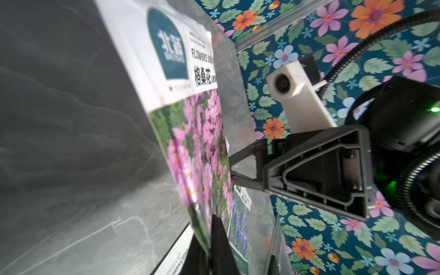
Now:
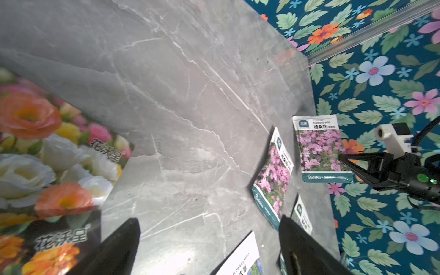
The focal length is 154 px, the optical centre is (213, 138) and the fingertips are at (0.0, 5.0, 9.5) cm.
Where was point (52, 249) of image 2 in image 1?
out of view
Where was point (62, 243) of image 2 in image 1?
out of view
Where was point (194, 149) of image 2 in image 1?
[87, 135]
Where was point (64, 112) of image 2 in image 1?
out of view
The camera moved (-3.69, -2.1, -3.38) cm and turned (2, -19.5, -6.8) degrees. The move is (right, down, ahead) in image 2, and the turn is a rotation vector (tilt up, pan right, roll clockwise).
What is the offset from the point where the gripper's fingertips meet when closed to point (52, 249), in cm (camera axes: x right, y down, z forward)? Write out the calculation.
Match in image 1: out of view, so can't triangulate
Depth by eye: about 10.7 cm
Right of the camera: about -11.2 cm
Down from the camera: about 7.3 cm
From the fingertips = (right, down, depth) - fingertips = (-11.2, 7.3, 10.7) - (0.0, 5.0, 9.5) = (-11.2, 2.3, 1.2) cm
Between the fingers? no
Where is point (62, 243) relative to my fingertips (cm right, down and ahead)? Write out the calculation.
Match in image 1: out of view, so can't triangulate
Depth by eye: about 11.0 cm
Right of the camera: about -10.8 cm
Down from the camera: about 7.1 cm
From the fingertips = (right, down, depth) - fingertips = (-10.8, 7.1, 11.0) - (0.0, 5.0, 9.5) = (-10.8, 2.1, 1.5) cm
Between the fingers? no
